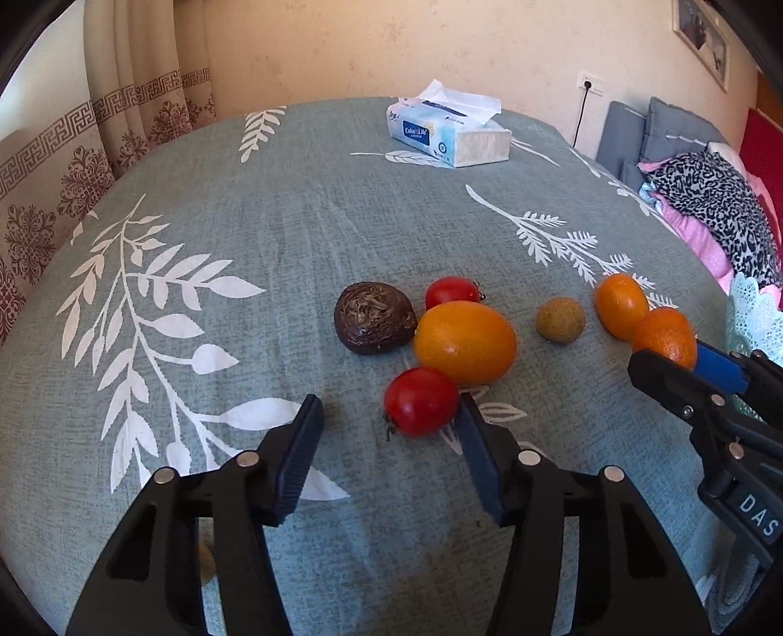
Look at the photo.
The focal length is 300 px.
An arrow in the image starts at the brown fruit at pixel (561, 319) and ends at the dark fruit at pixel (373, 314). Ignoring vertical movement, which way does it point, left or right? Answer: left
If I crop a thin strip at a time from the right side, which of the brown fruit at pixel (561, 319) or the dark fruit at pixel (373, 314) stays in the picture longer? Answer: the dark fruit
